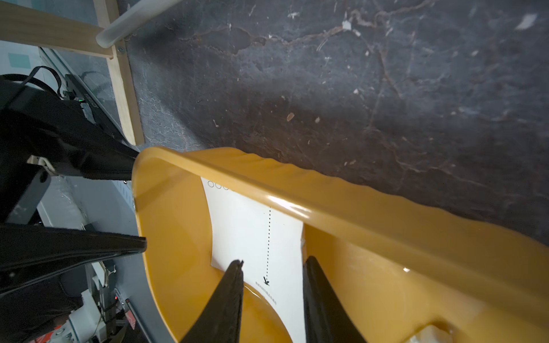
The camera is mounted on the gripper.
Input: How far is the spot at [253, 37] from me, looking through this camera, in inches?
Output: 5.2
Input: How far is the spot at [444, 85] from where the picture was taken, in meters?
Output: 0.085
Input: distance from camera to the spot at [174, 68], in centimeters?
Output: 18.8
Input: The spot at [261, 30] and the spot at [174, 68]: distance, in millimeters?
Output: 107
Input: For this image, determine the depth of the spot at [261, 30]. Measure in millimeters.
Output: 127
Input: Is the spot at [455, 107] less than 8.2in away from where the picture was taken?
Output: Yes.
